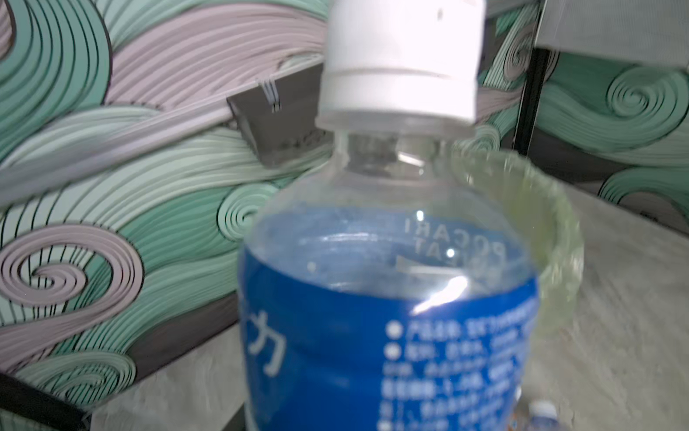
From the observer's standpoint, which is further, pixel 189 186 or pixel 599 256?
pixel 599 256

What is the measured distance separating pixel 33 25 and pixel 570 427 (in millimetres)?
794

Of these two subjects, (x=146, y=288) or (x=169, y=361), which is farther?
(x=169, y=361)

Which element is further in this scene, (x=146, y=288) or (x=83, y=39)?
(x=146, y=288)

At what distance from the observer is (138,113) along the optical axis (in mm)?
426

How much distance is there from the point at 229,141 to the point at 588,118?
31.70 inches

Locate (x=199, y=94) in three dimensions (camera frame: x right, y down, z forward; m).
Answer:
(-0.210, -0.164, 0.447)

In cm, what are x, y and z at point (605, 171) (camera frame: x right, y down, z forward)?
(64.0, -10.0, 69.5)

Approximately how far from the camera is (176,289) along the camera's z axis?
550mm

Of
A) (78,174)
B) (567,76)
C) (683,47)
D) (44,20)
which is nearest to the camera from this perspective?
(44,20)

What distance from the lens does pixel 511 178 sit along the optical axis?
0.358 m

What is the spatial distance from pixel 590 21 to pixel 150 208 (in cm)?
85.8

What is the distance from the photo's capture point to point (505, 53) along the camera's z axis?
69.2cm

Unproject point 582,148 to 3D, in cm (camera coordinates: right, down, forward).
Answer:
(60.3, -15.8, 72.4)

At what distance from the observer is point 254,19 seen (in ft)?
1.451

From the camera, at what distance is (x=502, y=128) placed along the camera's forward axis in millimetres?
812

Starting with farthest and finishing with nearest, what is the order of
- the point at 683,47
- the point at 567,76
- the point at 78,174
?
the point at 567,76
the point at 683,47
the point at 78,174

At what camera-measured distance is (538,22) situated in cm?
66.8

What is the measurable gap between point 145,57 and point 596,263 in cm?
79.6

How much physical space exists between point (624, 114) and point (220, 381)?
0.967m

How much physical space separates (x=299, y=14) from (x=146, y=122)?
10.53 inches

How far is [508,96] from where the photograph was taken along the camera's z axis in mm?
769

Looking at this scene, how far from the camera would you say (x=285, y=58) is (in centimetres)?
48.1
